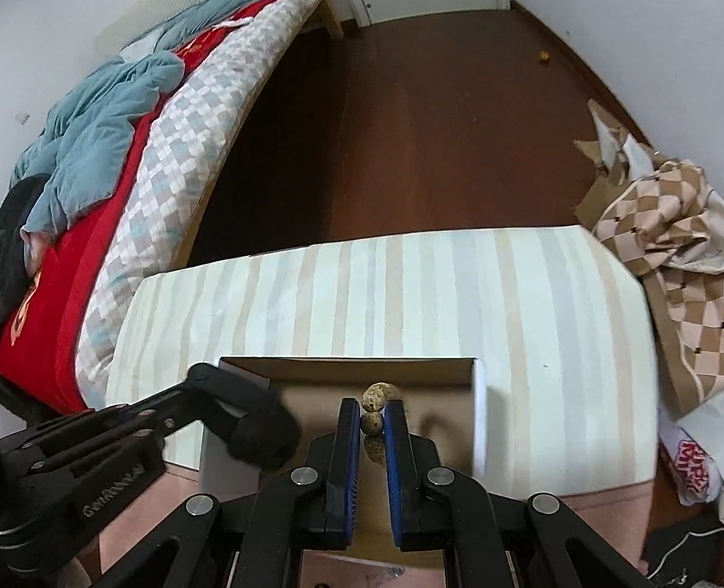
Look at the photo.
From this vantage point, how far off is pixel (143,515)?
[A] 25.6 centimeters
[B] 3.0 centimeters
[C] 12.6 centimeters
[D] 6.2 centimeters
A
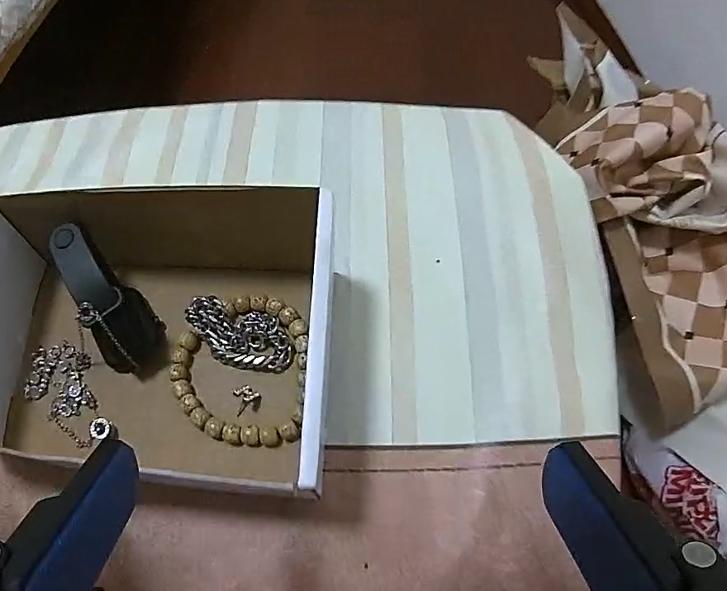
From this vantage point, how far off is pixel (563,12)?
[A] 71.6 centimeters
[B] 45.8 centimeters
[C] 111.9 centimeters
A
